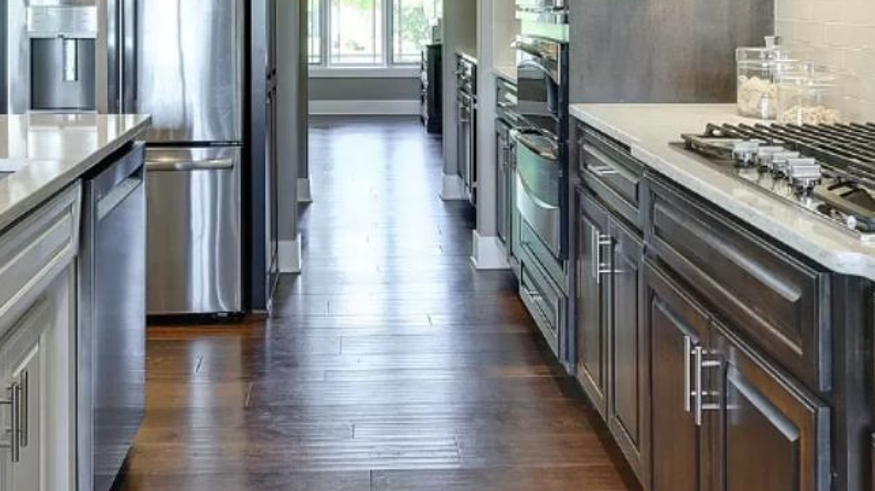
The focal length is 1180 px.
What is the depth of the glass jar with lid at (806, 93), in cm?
315.4
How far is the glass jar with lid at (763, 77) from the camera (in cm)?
329.1
